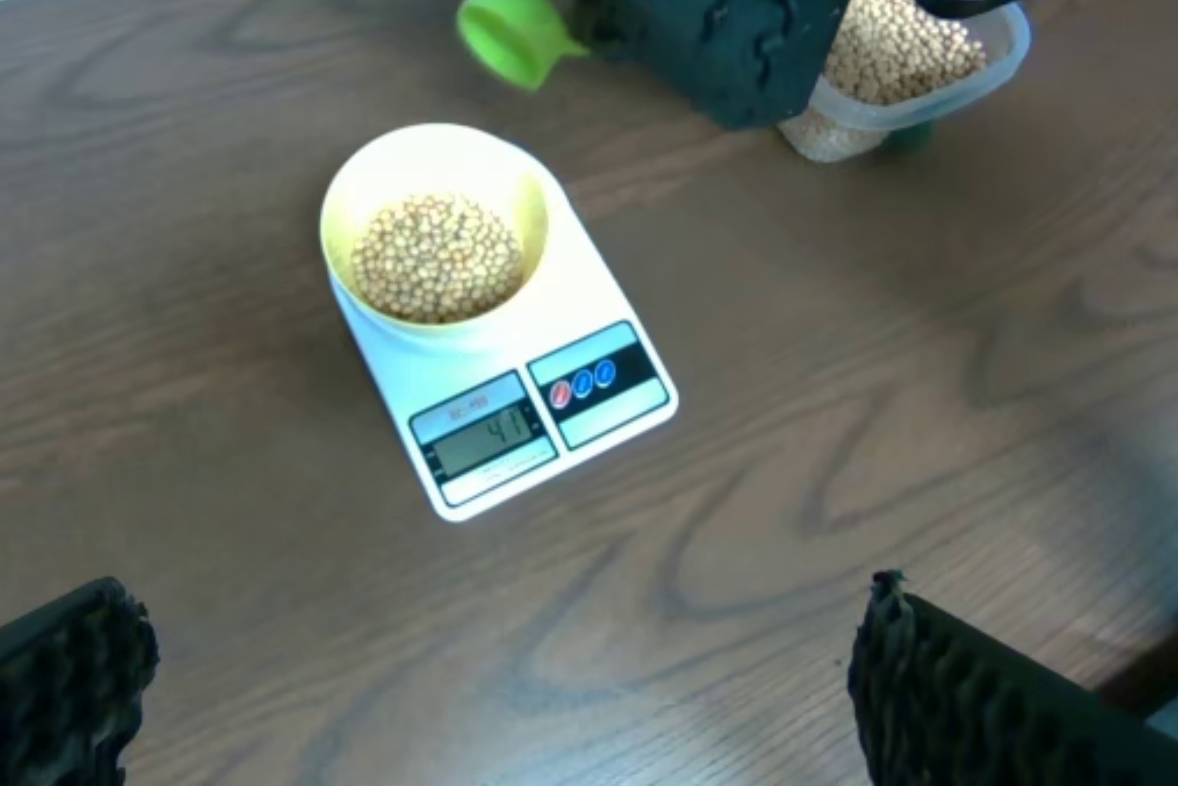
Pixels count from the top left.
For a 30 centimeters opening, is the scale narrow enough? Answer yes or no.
yes
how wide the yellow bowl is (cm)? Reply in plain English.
The yellow bowl measures 11.7 centimeters across.
